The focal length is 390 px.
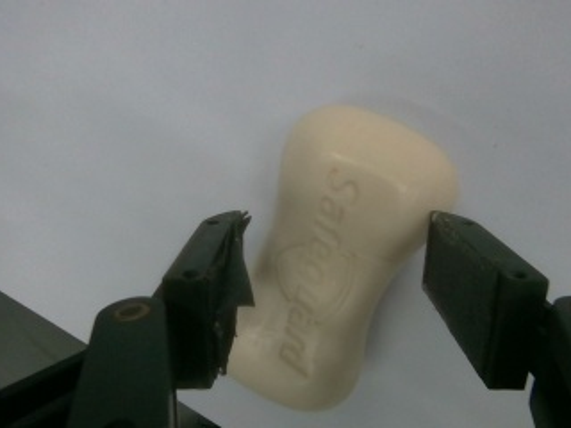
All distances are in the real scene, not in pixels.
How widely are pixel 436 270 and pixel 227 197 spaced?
8.2cm

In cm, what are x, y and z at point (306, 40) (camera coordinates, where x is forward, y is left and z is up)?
(13.0, -0.7, 5.9)

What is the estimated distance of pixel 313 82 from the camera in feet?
0.43

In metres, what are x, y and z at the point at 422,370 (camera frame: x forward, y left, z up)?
(0.141, -0.050, -0.058)

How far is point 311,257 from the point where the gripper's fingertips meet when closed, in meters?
0.01

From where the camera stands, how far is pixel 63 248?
165 millimetres

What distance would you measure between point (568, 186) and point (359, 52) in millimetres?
80

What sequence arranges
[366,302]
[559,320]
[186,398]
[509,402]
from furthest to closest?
[186,398]
[509,402]
[366,302]
[559,320]

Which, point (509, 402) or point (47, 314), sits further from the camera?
point (47, 314)

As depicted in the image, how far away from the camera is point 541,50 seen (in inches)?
4.55

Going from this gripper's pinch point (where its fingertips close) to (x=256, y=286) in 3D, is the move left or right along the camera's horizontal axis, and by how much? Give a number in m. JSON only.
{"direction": "left", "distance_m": 0.021}

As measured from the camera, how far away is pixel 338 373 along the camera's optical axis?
0.401 ft

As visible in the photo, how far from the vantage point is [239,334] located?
0.11 metres

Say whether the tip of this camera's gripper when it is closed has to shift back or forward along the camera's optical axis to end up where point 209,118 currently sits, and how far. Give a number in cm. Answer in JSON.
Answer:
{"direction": "forward", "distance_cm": 3.0}

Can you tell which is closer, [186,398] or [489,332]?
[489,332]

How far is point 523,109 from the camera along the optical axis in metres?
0.12

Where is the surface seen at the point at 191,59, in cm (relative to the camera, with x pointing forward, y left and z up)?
(14.0, 3.3, 5.5)

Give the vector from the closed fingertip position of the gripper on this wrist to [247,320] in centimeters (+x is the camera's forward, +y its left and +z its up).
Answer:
(0.1, 2.4, -2.4)

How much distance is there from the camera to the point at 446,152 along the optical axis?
0.13 meters

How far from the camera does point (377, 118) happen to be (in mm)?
121

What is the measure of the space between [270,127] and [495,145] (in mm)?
75

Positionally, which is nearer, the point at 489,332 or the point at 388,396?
the point at 489,332

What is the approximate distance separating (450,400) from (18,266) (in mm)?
185

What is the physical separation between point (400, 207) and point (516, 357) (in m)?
0.04

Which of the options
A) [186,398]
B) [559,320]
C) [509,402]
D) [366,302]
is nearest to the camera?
[559,320]

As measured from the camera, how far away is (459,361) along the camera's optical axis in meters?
0.14

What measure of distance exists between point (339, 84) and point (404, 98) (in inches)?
0.86
